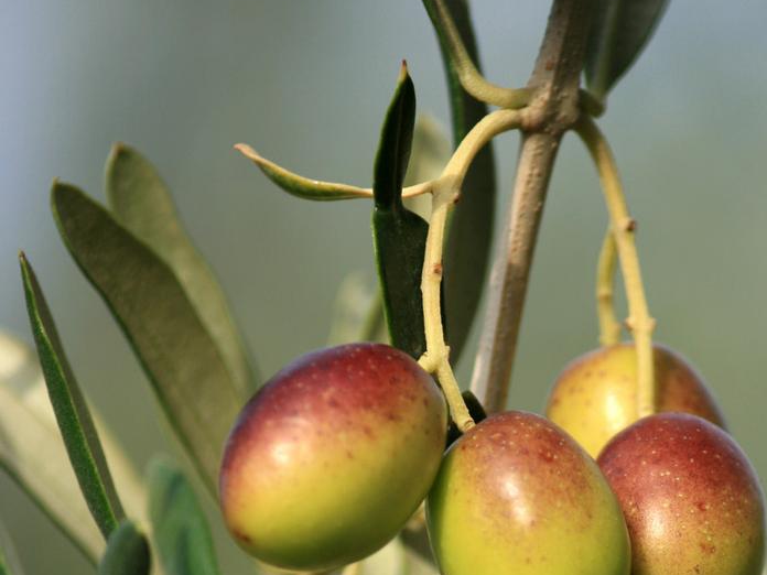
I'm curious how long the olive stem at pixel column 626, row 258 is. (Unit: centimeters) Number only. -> 2.6
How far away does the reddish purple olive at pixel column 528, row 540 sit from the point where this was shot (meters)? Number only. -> 0.162
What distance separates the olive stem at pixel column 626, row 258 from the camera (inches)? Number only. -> 7.4
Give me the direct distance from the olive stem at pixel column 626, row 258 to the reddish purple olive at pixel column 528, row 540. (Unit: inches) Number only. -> 1.5
